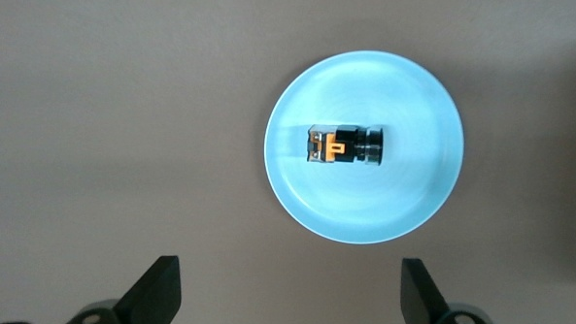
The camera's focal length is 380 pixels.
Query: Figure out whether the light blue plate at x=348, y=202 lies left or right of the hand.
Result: Right
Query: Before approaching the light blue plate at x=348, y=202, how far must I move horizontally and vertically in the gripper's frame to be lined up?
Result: Right 44 mm; down 23 mm
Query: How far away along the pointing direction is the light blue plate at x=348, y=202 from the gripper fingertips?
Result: 212 mm
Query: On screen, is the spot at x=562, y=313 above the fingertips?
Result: No
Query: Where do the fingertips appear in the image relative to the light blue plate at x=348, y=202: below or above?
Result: Below
